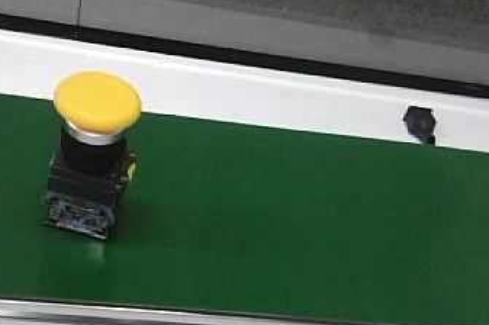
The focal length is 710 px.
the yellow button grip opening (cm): 3.5
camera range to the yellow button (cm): 29.4
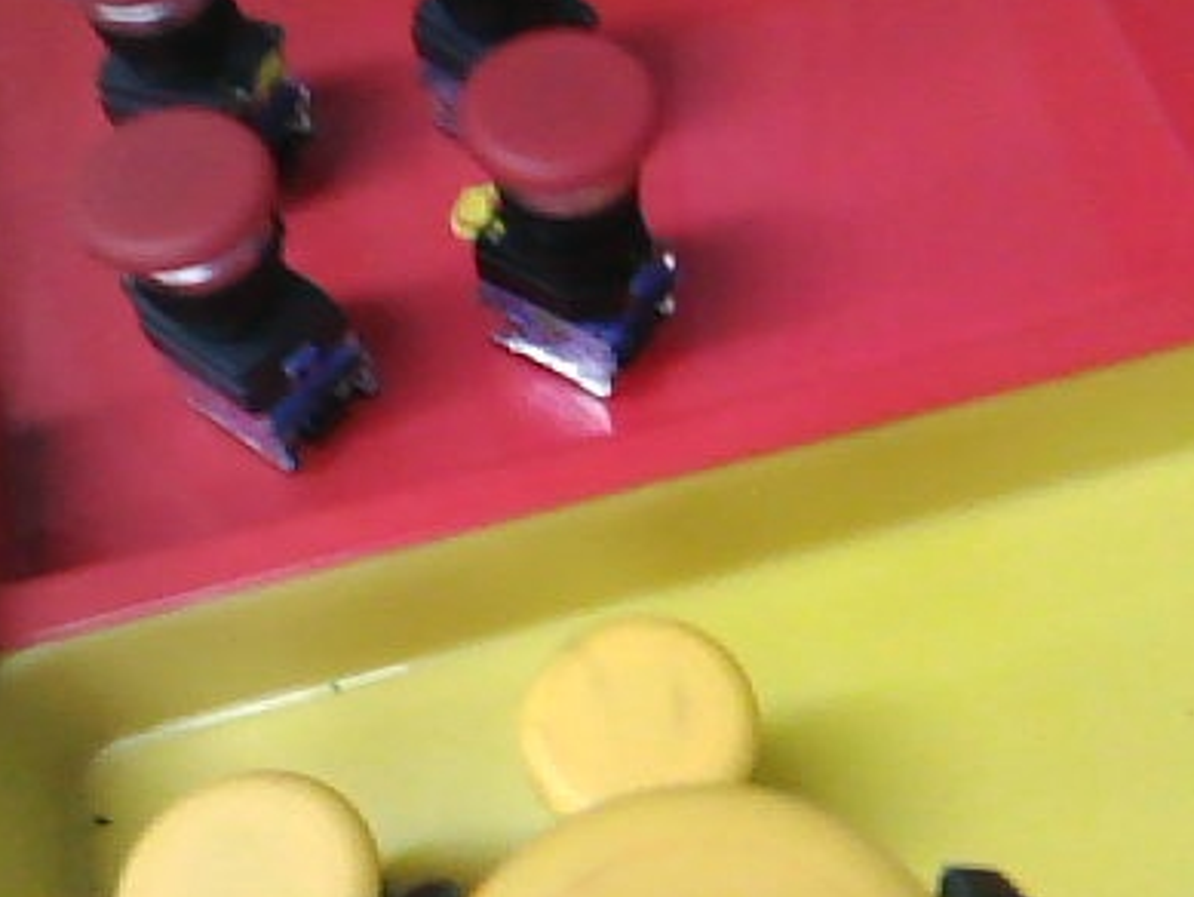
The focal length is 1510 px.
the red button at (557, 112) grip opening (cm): 3.6
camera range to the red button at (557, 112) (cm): 28.1
